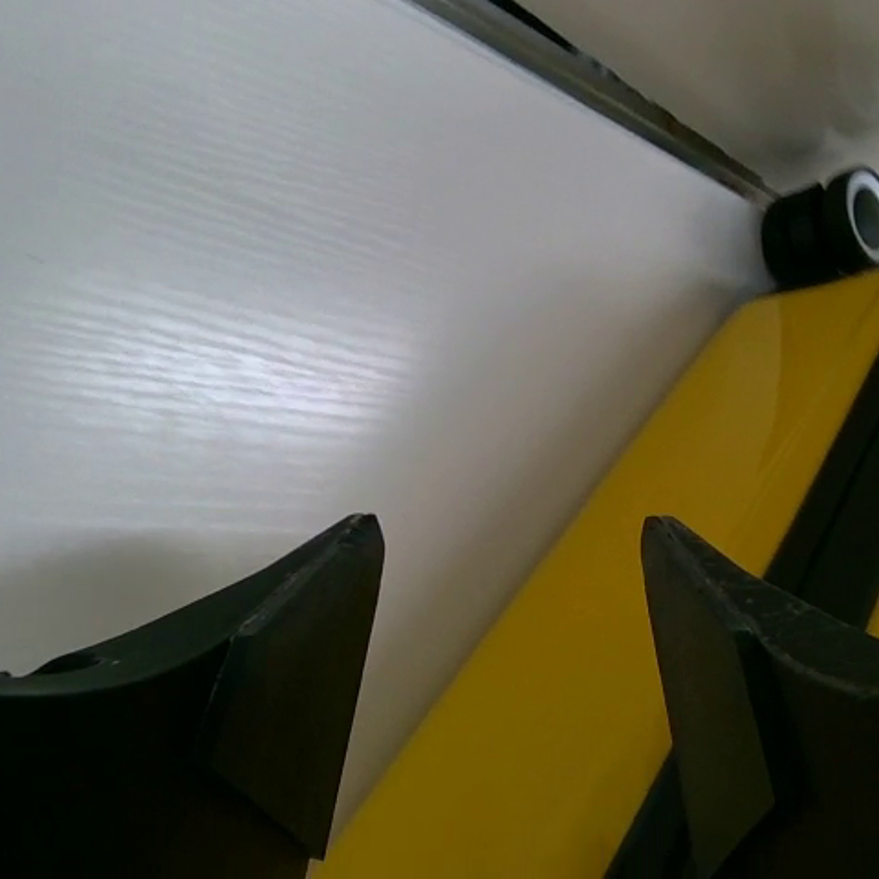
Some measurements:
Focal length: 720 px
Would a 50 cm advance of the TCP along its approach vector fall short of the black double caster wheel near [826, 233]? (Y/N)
N
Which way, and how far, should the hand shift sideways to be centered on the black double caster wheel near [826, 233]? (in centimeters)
right: 15.1
